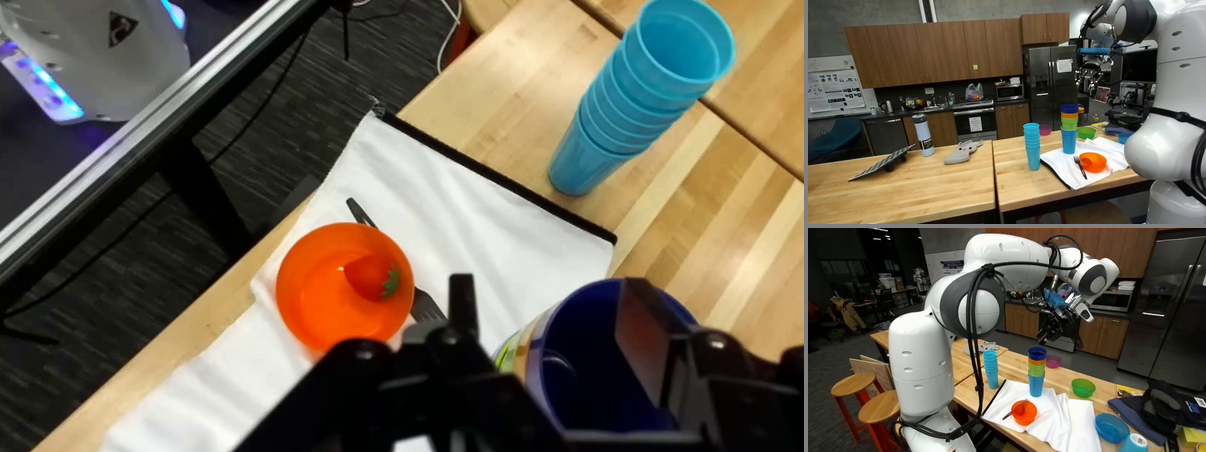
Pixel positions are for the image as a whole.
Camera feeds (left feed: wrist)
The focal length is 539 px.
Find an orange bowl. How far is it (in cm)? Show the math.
Pixel: (315, 304)
Edge pixels: (275, 305), (411, 268)
Size in the image = √((411 − 275)² + (305 − 268)²) = 141 px
Real size ≈ 12.2 cm
Depth = focal length × real size / size in the image = 539 × 12.2 / 141 = 46.6 cm
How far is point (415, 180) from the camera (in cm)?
55.9
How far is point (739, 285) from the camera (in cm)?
58.8
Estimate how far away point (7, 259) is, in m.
0.51
